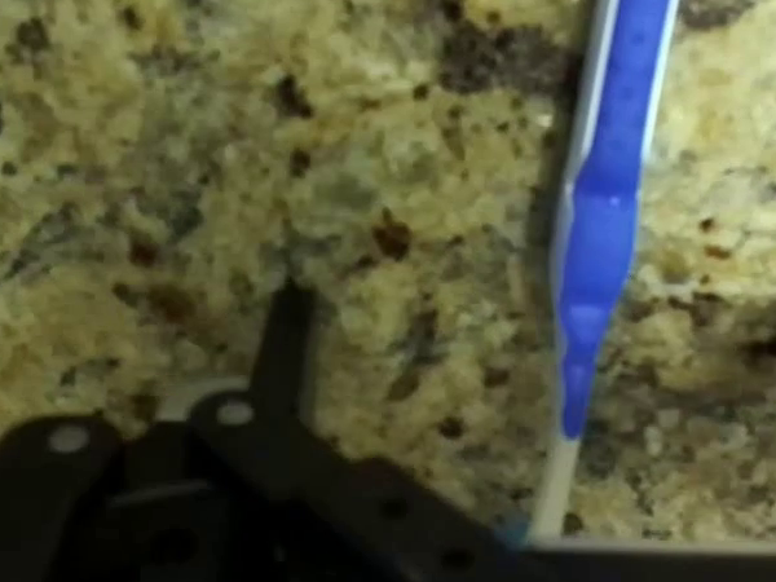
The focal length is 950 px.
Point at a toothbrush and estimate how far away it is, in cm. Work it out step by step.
Pixel: (633, 39)
Edge pixels: (572, 135), (647, 150)
Span in pixels = √((647 − 572)² + (150 − 135)²) = 76 px
Actual span ≈ 1.1 cm
Distance from the camera = focal length × actual span ÷ span in pixels = 950 × 1.1 ÷ 76 = 13.8 cm
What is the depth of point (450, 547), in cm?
8.6
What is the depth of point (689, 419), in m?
0.17
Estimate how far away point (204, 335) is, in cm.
15.4
